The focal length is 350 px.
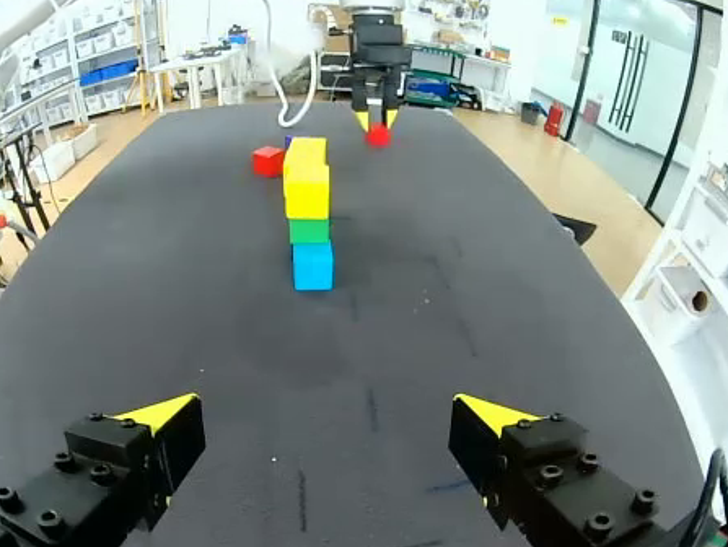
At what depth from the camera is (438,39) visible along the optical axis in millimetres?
3652

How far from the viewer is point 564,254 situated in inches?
13.84

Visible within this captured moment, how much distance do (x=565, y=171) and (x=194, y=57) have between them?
10.756 feet

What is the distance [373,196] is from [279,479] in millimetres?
318

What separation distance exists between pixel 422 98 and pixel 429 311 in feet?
13.245

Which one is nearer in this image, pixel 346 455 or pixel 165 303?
pixel 346 455

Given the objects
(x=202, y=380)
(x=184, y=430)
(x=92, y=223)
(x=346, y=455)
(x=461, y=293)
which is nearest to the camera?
(x=184, y=430)

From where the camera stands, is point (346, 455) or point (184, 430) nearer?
point (184, 430)

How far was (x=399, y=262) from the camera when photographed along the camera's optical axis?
0.310 m

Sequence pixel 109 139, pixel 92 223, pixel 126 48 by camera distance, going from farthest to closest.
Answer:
pixel 126 48, pixel 109 139, pixel 92 223

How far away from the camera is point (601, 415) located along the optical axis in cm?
20.1

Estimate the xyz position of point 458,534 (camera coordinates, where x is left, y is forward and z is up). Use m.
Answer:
(-0.055, 0.143, -0.142)

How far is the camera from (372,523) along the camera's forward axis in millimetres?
147

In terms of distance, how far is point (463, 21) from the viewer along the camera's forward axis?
11.482 feet

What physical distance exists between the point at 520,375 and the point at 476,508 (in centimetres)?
10.7

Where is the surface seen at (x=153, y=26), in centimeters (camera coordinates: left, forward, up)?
(251.8, 283.2, 310.4)

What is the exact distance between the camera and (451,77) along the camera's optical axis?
3697mm

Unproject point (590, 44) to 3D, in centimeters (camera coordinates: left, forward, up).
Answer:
(-287.6, 285.7, 283.2)

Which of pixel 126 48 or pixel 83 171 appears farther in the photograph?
pixel 126 48

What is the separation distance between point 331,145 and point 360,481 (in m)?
0.470

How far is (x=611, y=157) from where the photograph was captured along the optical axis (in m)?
3.059

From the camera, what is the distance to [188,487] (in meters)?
0.146

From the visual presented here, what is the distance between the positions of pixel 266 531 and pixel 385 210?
321 mm
